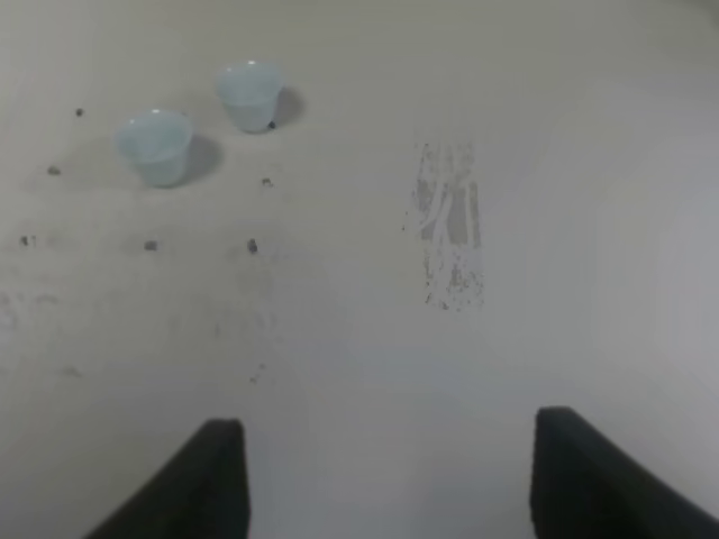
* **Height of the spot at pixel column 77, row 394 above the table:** 0 mm
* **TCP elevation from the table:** 248 mm
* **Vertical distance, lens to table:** 361 mm
